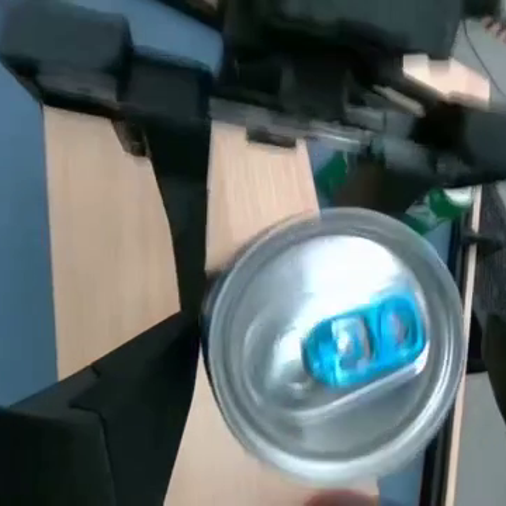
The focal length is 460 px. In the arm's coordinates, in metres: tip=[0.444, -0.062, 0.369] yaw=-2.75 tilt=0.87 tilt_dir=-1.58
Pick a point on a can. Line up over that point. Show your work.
Can: at (335, 336)
Where the gripper would land: (350, 332)
Error right in the image ≈ -0.010 m
Error up in the image ≈ -0.004 m
Image right, in the arm's axes = (cos(yaw), sin(yaw)) = (cos(-2.75), sin(-2.75)) = (-0.924, -0.382)
Image up, in the arm's axes = (-sin(yaw), cos(yaw)) = (0.382, -0.924)
Move = error right × image right + error up × image up = -0.010 × (-0.924, -0.382) + (-0.004) × (0.382, -0.924) = (0.008, 0.008) m
Goal = tip + move = (0.444, -0.062) + (0.008, 0.008) = (0.452, -0.054) m
Length of the move = √(0.008² + 0.008²) = 0.011 m
Lined up before moving (within 0.02 m)? 0.011 < 0.02, so yes
